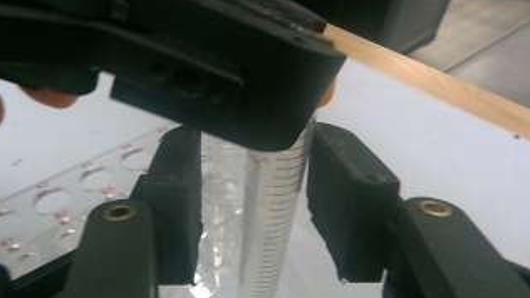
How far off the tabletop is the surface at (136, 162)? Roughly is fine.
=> 7 centimetres.
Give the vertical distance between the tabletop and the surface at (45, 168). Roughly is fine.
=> 0 centimetres.
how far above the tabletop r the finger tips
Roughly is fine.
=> 13 centimetres.
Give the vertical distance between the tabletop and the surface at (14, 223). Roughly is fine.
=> 7 centimetres.
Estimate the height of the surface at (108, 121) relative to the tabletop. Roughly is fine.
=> 0 centimetres.
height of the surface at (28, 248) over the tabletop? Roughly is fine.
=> 7 centimetres.
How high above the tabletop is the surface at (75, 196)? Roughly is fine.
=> 7 centimetres.
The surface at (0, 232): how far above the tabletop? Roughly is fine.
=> 7 centimetres.
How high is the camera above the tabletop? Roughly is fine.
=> 21 centimetres.
